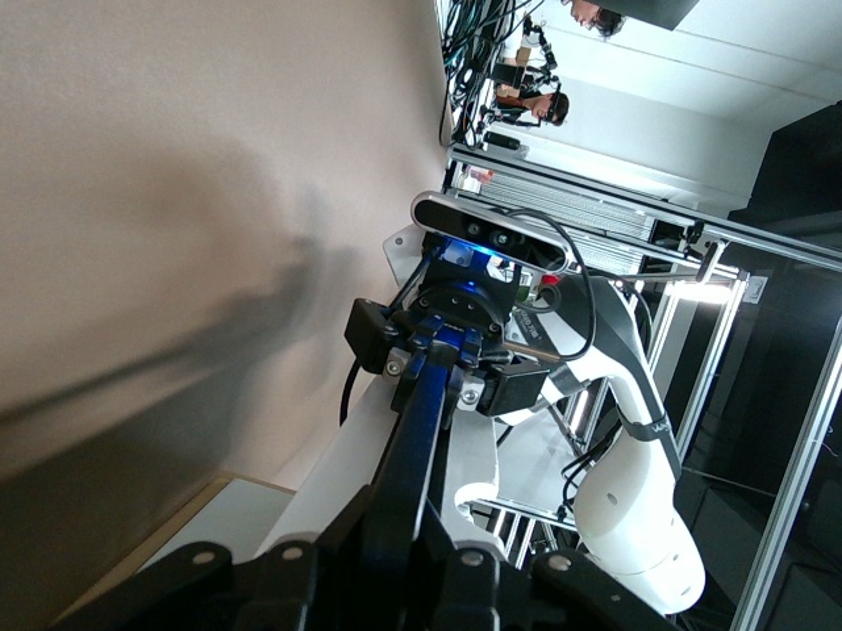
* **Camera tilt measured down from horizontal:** 4°
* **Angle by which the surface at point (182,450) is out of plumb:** 90°
